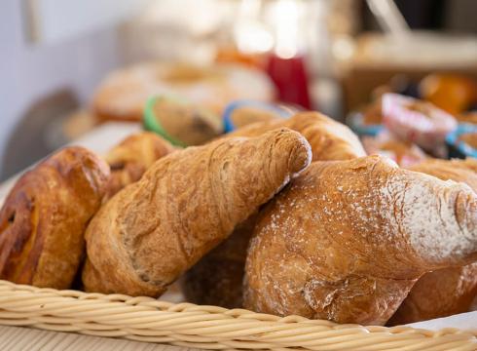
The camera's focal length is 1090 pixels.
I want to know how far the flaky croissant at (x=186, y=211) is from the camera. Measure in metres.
0.544 m.
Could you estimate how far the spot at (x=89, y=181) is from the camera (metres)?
0.577 m.
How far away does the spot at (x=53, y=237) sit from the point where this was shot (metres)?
0.569 m.
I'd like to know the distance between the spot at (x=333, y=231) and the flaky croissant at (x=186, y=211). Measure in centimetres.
7.6 cm.
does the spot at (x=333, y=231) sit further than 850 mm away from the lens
Nope.
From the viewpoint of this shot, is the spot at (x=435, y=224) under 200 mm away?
Nope.
